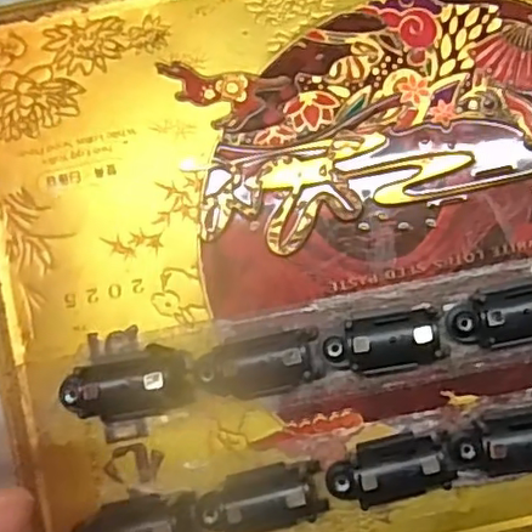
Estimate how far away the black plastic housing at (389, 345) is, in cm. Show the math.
Edges: (323, 353), (440, 333)
Real span ~ 3.4 cm
Span in the image = sqrt((440 - 323)**2 + (353 - 333)**2) = 119 px
Focal length ~ 710 px
Depth = focal length * real span / span in the image = 710 * 3.4 / 119 = 20.3 cm
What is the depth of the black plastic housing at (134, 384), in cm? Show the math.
Edges: (59, 401), (186, 364)
Real span ~ 3.8 cm
Span in the image = sqrt((186 - 59)**2 + (401 - 364)**2) = 132 px
Depth = focal length * real span / span in the image = 710 * 3.8 / 132 = 20.4 cm
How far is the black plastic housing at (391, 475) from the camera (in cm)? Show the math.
Edges: (326, 483), (448, 455)
Real span ~ 3.5 cm
Span in the image = sqrt((448 - 326)**2 + (483 - 455)**2) = 125 px
Depth = focal length * real span / span in the image = 710 * 3.5 / 125 = 19.9 cm
